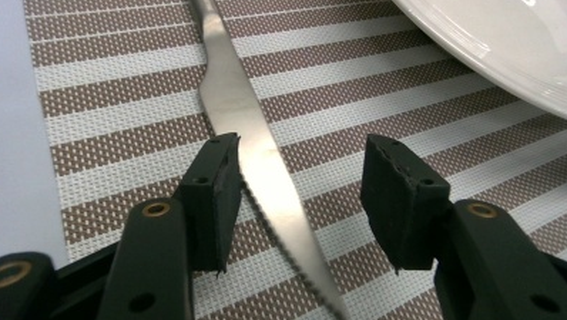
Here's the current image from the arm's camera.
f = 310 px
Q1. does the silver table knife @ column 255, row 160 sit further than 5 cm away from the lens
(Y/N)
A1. Y.

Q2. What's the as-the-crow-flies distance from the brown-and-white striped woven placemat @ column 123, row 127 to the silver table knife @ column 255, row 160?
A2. Approx. 5 cm.

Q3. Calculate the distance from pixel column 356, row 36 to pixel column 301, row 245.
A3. Approx. 11 cm.

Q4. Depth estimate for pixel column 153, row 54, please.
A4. Approx. 13 cm.

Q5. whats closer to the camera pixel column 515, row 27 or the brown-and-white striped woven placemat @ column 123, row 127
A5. The brown-and-white striped woven placemat @ column 123, row 127.

